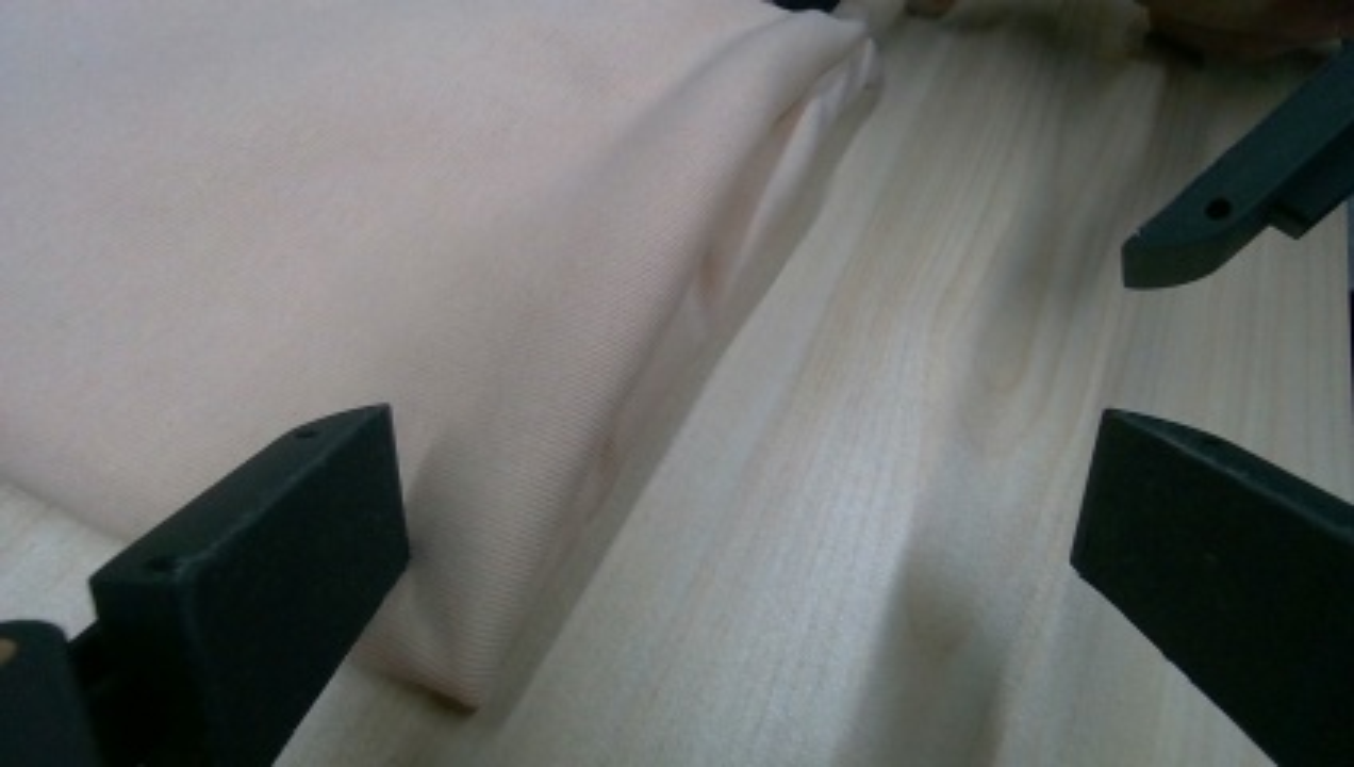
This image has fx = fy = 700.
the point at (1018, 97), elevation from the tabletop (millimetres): 0
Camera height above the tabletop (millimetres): 105
